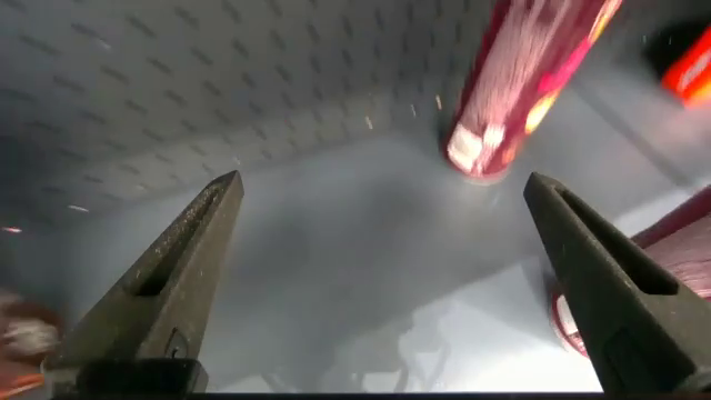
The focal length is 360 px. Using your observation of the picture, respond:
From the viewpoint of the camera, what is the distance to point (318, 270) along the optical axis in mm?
263

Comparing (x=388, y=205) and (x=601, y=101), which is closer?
(x=388, y=205)

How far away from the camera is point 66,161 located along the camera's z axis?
225 mm

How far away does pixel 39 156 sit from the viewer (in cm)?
21.4

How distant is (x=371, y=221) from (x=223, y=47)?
159mm

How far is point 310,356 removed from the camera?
231mm

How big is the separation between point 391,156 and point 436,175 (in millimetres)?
42

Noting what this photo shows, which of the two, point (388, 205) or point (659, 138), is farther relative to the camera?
point (659, 138)

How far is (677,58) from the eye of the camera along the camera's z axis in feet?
1.430

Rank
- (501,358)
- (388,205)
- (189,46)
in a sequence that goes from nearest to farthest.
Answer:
1. (189,46)
2. (501,358)
3. (388,205)

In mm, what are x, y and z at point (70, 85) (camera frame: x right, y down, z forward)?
(-151, -63, 188)

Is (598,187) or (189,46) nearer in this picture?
(189,46)

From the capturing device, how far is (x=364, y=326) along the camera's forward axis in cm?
24.4

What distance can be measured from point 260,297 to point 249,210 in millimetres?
72

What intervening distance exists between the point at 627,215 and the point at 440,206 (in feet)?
0.561

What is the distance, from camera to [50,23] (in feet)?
0.535

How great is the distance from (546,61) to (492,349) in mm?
187

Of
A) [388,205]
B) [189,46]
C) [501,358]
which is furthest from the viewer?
[388,205]

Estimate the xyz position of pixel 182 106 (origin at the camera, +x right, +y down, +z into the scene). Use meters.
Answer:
(-0.111, -0.063, 0.230)

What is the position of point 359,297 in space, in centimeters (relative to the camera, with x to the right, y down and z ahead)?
(0.2, 6.5, 25.4)

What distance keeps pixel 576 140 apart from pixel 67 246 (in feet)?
1.490

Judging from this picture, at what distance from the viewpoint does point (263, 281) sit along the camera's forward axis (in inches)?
10.07

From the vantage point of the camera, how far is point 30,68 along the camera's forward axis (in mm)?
174
